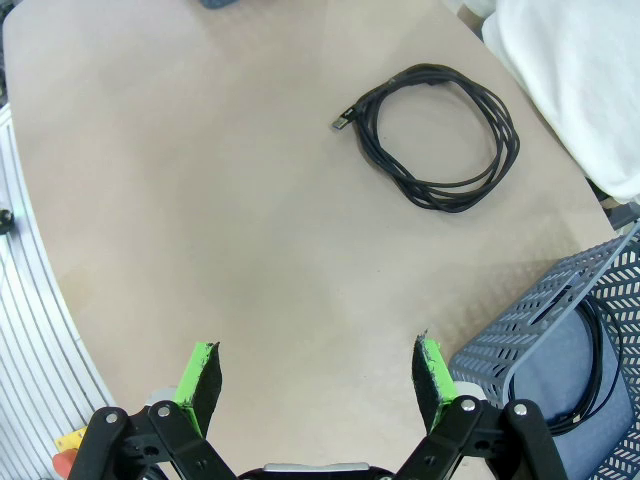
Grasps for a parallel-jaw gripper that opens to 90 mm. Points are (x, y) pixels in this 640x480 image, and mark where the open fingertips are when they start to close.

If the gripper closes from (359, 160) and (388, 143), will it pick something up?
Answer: Yes

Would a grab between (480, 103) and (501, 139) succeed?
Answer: No

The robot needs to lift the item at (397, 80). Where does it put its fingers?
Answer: [[473, 164], [500, 192]]

